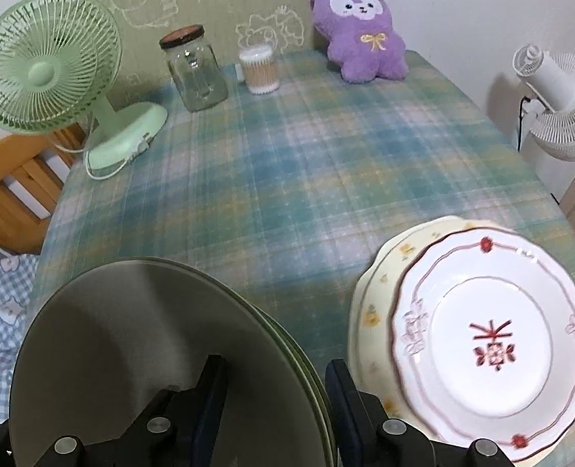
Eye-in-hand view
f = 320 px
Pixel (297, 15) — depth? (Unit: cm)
50.0 centimetres

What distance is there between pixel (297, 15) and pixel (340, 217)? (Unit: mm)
448 millimetres

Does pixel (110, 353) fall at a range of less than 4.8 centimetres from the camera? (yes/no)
no

